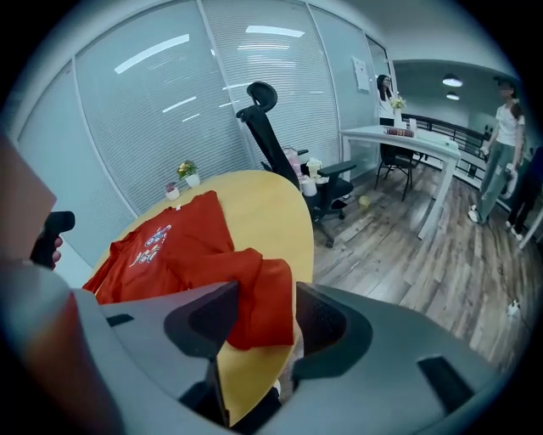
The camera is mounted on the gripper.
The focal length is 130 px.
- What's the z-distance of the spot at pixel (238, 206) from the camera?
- Its depth is about 0.303 m.
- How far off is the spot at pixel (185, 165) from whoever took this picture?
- Close to 0.565 m.
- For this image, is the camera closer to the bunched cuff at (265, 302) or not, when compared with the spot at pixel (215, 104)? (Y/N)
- Y.
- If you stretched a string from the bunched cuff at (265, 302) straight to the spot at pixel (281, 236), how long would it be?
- It comes to 0.103 m.
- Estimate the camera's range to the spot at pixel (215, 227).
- Close to 0.232 m.
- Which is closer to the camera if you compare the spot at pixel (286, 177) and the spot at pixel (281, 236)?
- the spot at pixel (281, 236)
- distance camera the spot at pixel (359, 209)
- It's roughly 1.163 m from the lens.
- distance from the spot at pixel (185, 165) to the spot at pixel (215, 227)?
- The distance is about 0.554 m.
